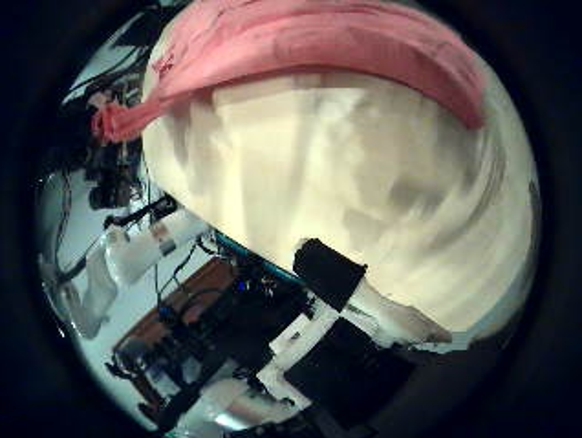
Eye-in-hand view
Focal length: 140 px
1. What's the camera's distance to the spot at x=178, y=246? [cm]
31.0 cm
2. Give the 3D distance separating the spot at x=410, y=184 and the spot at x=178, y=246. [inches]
18.8 in
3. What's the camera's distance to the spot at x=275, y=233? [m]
0.198 m
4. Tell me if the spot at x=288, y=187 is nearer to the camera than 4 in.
No
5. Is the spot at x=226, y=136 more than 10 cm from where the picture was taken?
Yes
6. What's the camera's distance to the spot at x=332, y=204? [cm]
13.9 cm
